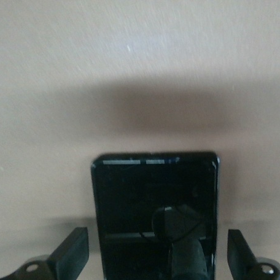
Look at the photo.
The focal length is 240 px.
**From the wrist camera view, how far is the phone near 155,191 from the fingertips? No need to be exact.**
about 2 in

